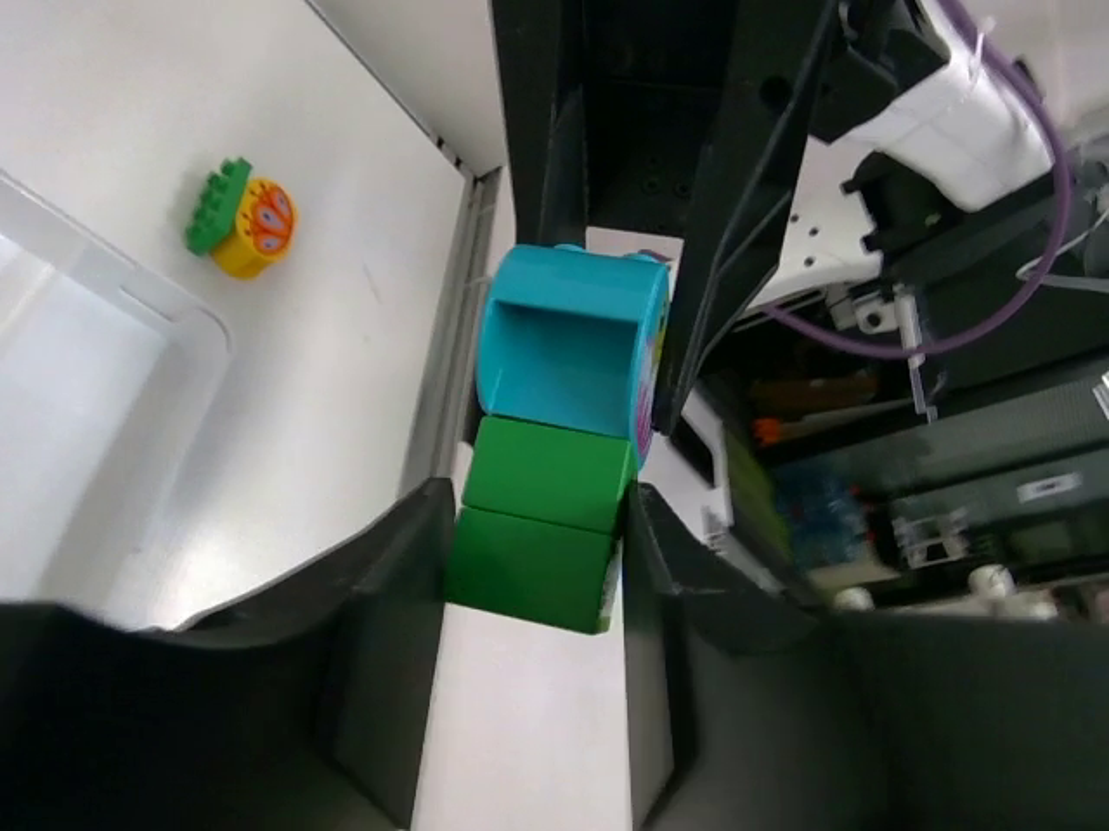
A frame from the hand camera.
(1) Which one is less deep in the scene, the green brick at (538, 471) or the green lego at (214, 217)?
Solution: green brick
